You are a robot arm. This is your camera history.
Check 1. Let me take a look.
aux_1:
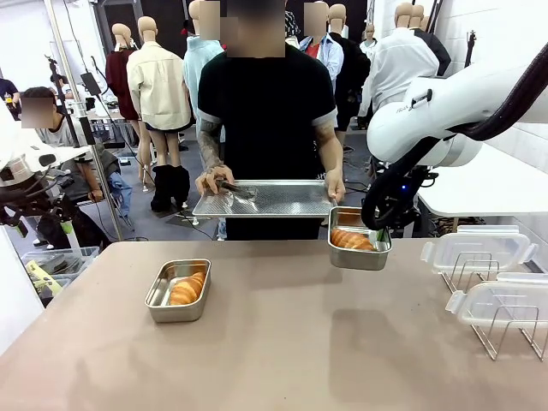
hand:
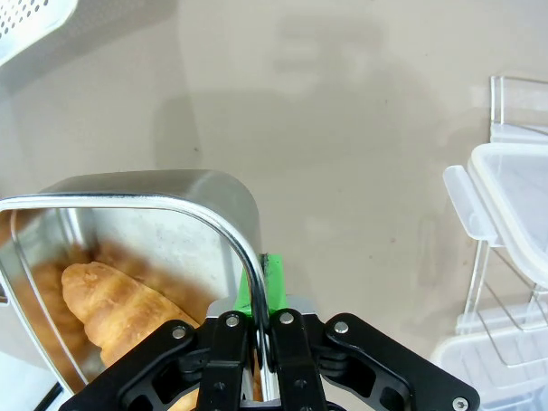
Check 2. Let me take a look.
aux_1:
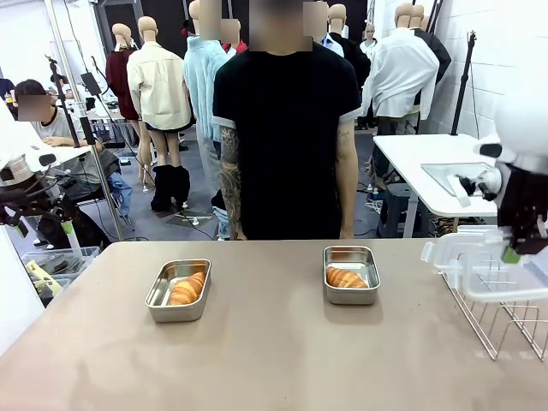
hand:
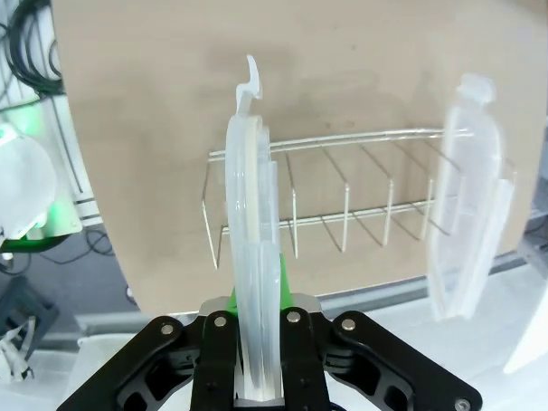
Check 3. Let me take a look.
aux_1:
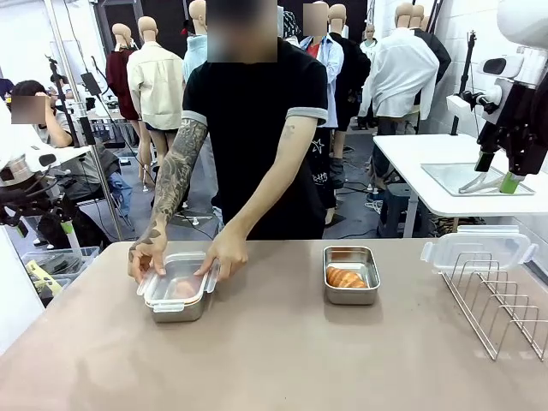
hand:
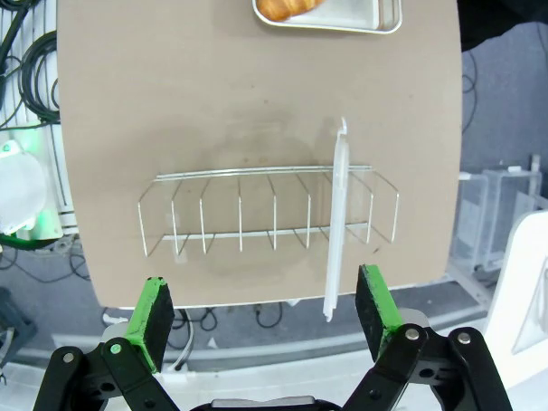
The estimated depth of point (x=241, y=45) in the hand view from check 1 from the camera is 245 mm.
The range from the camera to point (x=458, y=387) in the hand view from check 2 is 71 mm.
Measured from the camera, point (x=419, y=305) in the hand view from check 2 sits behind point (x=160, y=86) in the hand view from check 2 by 1363 mm.
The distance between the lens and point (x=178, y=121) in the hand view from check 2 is 309 mm.
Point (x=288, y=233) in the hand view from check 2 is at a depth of 376 mm.
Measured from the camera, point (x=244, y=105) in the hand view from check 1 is 260 mm away.
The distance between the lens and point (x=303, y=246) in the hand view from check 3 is 478 mm.
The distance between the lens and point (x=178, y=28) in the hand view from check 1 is 247 mm.
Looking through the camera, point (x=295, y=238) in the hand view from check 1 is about 286 mm away.
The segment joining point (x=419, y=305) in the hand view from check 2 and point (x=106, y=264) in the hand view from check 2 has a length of 1674 mm.
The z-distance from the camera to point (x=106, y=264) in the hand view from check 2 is 1485 mm.
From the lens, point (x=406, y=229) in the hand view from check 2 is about 389 mm away.
